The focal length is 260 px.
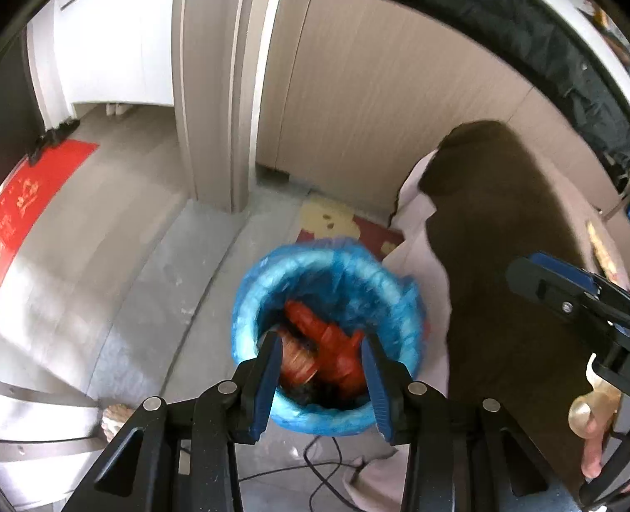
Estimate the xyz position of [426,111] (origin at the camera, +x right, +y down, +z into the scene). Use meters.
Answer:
(0.222, -0.296, 0.425)

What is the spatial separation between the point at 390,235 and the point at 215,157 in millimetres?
548

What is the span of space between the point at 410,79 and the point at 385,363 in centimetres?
50.3

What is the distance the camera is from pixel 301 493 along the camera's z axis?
0.389 meters

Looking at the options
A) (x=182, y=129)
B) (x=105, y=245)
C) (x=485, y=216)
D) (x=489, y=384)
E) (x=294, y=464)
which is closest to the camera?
(x=489, y=384)

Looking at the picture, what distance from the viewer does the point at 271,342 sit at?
11.2 centimetres

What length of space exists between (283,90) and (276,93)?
0.021 m

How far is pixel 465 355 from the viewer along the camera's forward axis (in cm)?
27.7

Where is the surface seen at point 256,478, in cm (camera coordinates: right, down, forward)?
(-13.3, 48.1, 39.1)

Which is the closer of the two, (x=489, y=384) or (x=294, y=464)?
(x=489, y=384)

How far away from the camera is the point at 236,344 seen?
0.256 meters

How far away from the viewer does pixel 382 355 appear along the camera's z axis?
0.318ft

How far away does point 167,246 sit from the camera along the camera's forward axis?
0.598 m

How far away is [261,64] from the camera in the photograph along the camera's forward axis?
41.1 centimetres

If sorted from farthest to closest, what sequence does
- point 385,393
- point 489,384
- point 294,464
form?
point 294,464, point 489,384, point 385,393

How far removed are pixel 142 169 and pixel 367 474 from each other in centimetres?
110.1

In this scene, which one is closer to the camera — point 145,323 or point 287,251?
point 287,251

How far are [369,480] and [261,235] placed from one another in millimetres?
665

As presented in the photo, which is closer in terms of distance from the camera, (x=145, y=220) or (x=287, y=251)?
(x=287, y=251)

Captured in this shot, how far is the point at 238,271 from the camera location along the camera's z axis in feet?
2.002

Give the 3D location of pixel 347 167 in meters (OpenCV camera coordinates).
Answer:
(0.080, -0.222, 0.618)

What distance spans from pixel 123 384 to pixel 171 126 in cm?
92.9

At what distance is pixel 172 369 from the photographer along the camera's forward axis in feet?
1.529
